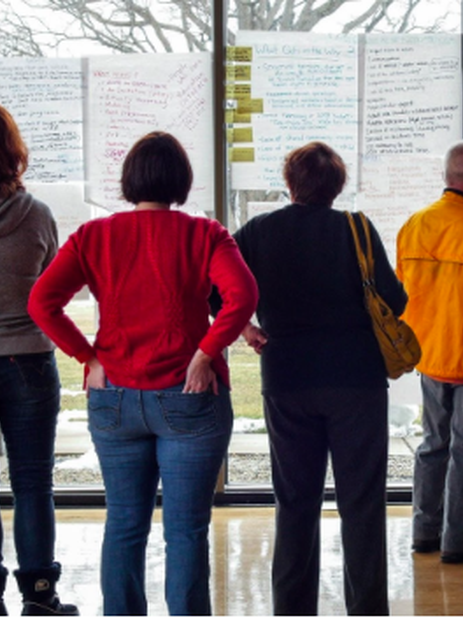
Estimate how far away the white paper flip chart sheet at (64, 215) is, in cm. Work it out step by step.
Endpoints: (28, 182), (62, 244)
Physical size ≈ 29.8 cm
Size in the image = √((62 − 28)² + (244 − 182)²) = 71 px
Focal length ≈ 1130 px
Depth = focal length × physical size / size in the image = 1130 × 29.8 / 71 = 474.3 cm
